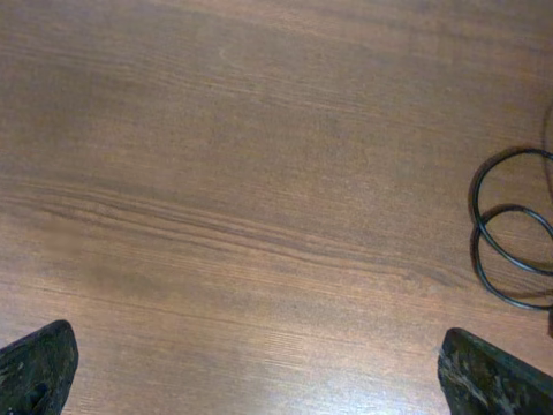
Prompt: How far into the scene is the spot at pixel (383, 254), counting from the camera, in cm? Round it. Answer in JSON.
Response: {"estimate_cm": 40}

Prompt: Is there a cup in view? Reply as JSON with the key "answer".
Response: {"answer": "no"}

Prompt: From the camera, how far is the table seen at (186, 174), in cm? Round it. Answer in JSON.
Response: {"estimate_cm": 39}

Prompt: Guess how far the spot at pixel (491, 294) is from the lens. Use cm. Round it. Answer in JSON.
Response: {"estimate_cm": 41}

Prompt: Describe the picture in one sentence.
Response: A brown wood-grain surface is seen from above, with a looped black cable at the right edge and dark gripper fingertips in the two bottom corners.

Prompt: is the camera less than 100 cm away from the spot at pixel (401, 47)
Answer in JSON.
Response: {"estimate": true}

